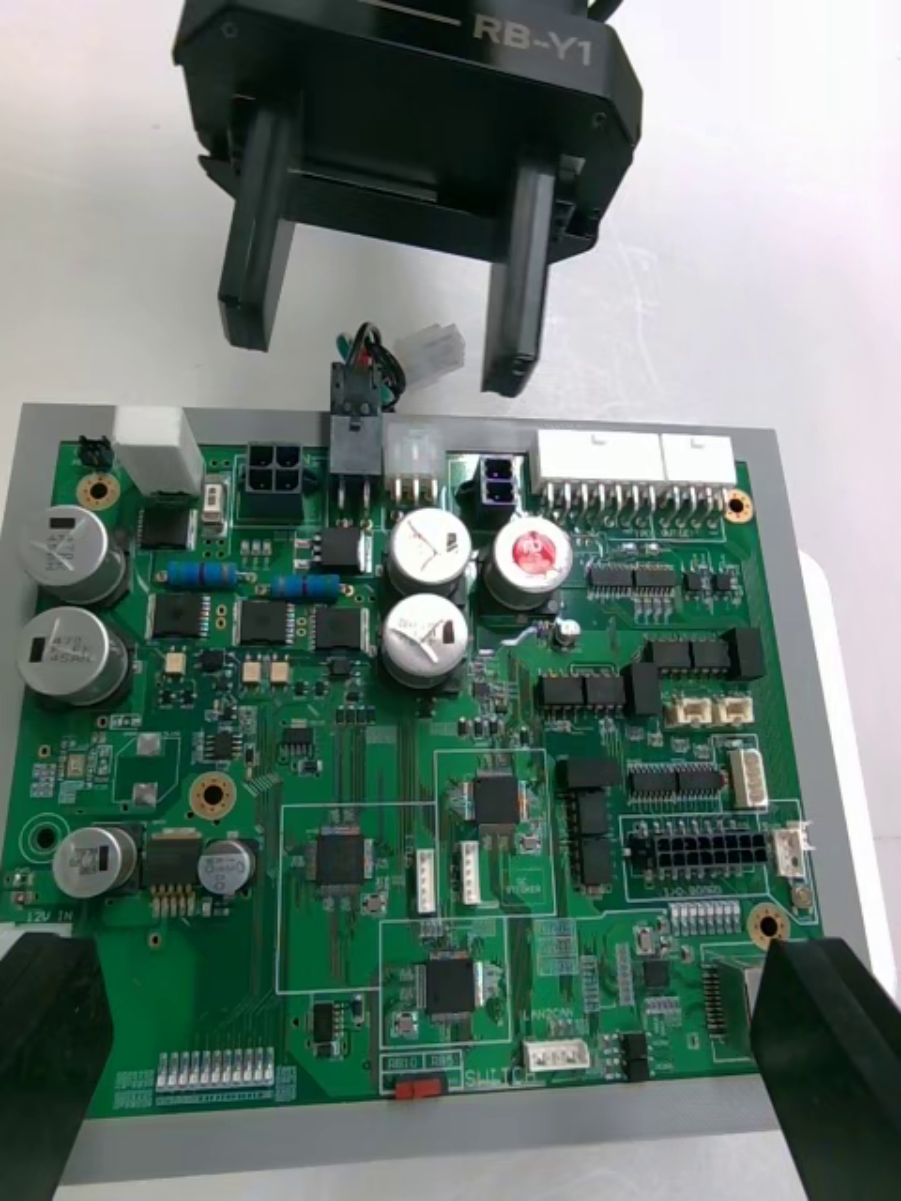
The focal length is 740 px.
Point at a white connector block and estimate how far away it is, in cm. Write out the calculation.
Pixel: (158, 453)
Edge pixels: (115, 452), (199, 452)
Size in pixels = 199 − 115 = 84 px
True size ≈ 1.8 cm
Depth = focal length × true size ÷ size in pixels = 740 × 1.8 ÷ 84 = 15.9 cm
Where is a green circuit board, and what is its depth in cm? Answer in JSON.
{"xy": [639, 914], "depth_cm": 15.5}
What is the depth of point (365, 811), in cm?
15.4
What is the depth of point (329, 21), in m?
0.164
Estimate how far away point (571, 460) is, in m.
0.175
